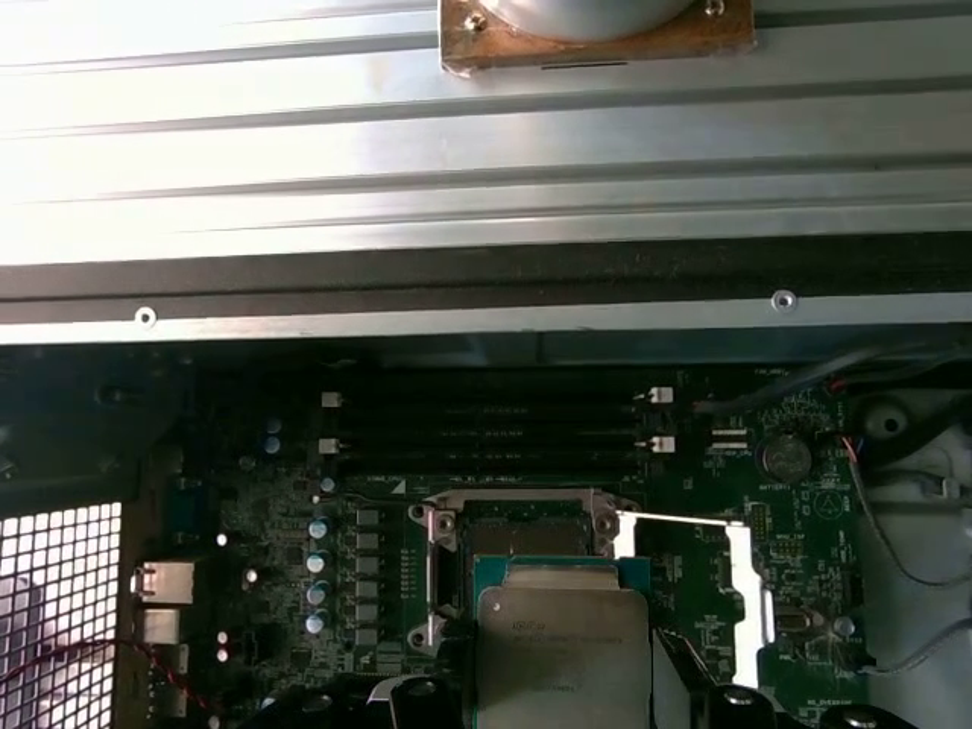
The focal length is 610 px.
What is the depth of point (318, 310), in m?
0.13
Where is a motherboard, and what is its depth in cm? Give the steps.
Pixel: (325, 470)
Endpoints: (173, 544), (855, 544)
Apparent size = 855 - 173 = 682 px
Real size ≈ 30.0 cm
Distance = focal length * real size / apparent size = 610 * 30.0 / 682 = 26.8 cm
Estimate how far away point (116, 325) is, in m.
0.13
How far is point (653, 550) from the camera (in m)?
0.26
